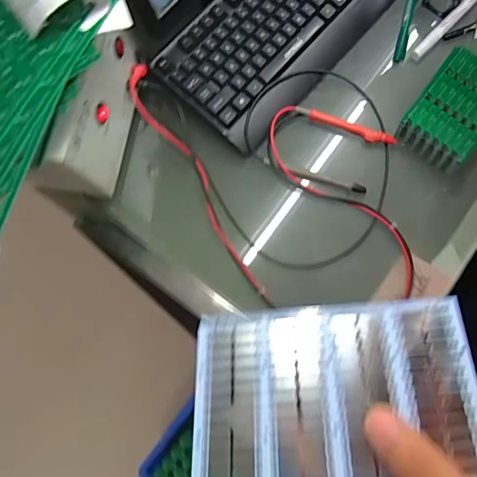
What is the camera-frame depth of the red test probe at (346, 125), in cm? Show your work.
Edges: (307, 115), (395, 144)
Actual span across the view: about 11.5 cm
Span in the image = sqrt((395 - 307)^2 + (144 - 115)^2) = 93 px
Focal length: about 400 px
Depth = focal length * actual span / span in the image = 400 * 11.5 / 93 = 49.5 cm
